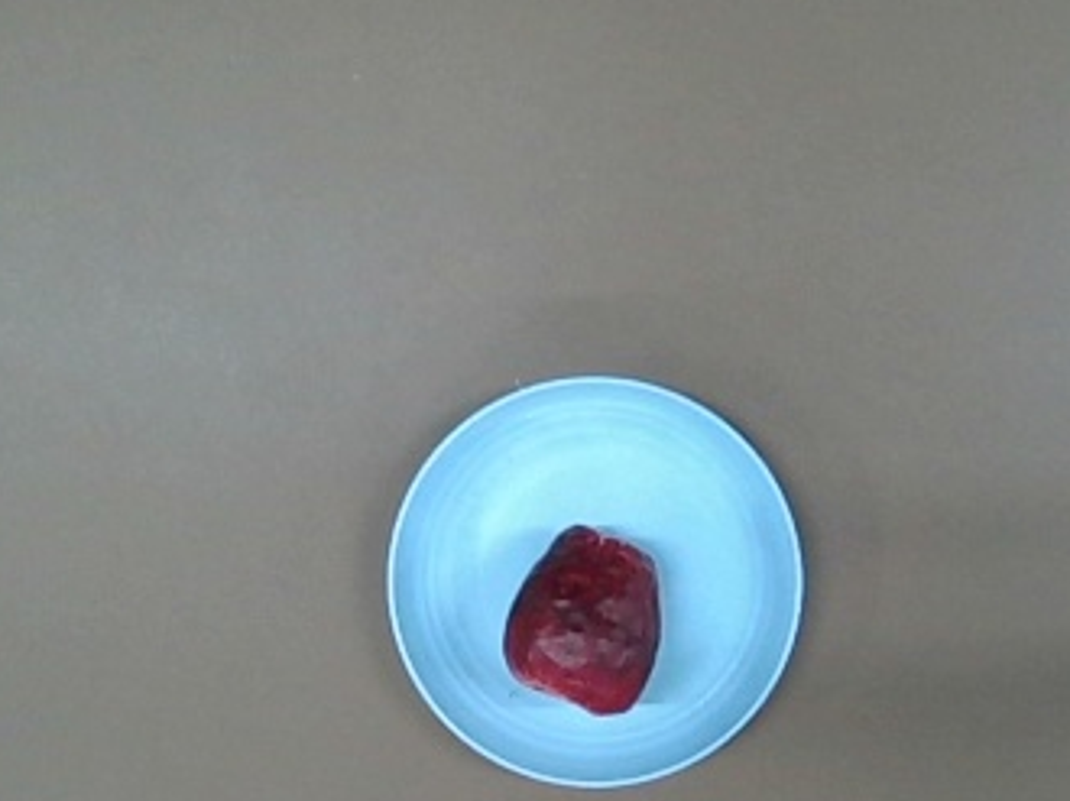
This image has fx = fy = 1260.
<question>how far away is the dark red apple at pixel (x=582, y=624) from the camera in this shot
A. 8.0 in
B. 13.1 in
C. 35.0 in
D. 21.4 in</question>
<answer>D.</answer>
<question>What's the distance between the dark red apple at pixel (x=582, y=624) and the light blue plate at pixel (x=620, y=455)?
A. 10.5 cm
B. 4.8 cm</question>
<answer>A.</answer>
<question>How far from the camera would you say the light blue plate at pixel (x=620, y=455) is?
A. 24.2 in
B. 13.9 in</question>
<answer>A.</answer>
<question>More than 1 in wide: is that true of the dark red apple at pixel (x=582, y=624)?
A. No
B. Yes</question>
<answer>B.</answer>
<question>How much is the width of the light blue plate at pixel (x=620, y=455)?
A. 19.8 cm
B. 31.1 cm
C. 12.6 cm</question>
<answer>A.</answer>
